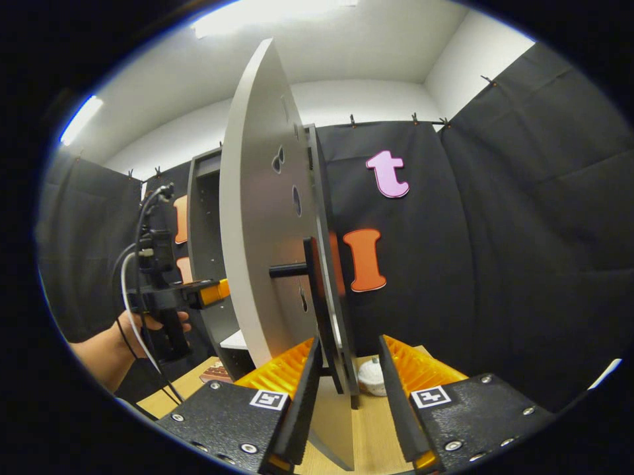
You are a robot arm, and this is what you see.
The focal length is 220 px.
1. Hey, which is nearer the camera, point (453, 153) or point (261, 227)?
point (261, 227)
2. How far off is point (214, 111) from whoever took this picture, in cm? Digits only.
123.8
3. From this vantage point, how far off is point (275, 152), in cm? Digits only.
21.0
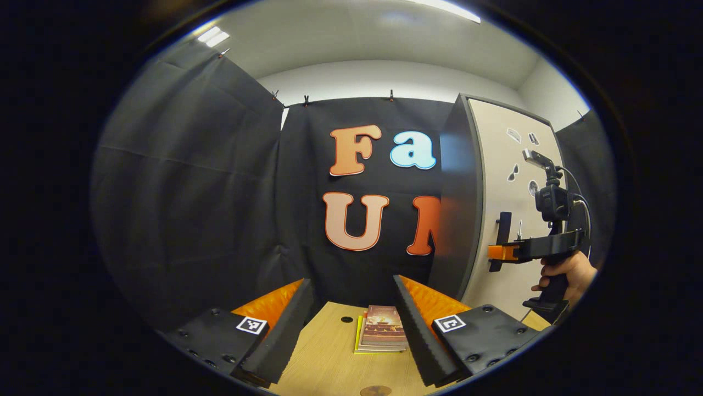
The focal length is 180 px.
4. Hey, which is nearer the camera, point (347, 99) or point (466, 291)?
point (466, 291)
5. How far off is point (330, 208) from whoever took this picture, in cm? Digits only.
86.7
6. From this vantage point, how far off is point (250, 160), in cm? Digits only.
69.8
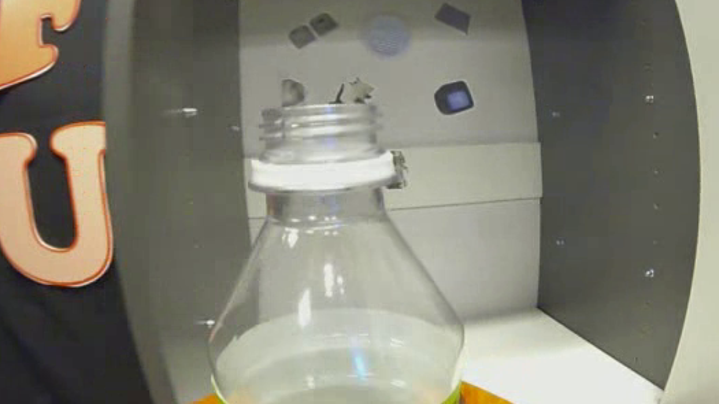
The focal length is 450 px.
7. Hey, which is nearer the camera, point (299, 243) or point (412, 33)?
point (299, 243)
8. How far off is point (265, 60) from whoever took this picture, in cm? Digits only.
45.4
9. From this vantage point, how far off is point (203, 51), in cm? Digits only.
30.8
